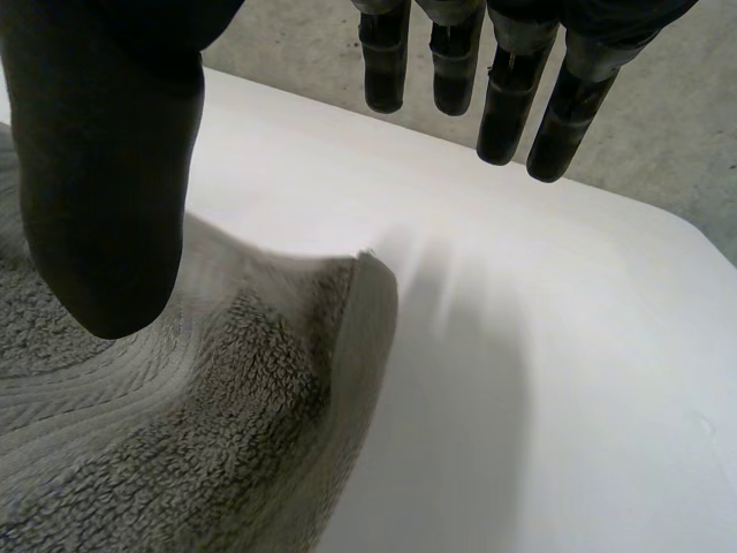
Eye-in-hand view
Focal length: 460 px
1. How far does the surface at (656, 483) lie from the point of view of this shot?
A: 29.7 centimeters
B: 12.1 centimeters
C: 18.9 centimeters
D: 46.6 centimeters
C: 18.9 centimeters
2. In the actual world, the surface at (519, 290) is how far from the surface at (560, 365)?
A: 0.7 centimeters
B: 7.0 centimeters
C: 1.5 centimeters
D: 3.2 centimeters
B: 7.0 centimeters
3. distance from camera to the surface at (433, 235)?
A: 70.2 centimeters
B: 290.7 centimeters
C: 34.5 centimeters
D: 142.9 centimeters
C: 34.5 centimeters
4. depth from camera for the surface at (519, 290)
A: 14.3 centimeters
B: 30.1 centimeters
B: 30.1 centimeters
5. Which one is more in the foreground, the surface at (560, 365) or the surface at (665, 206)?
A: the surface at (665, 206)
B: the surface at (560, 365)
B: the surface at (560, 365)
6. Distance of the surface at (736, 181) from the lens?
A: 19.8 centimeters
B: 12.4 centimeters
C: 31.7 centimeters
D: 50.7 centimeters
D: 50.7 centimeters
